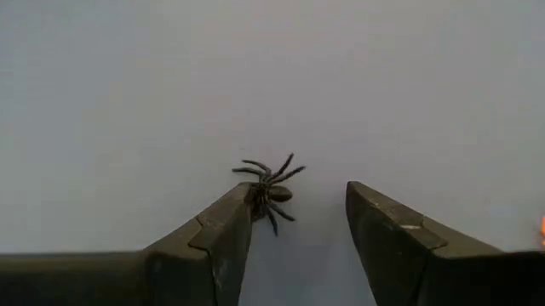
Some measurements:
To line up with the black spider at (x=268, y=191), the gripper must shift left.
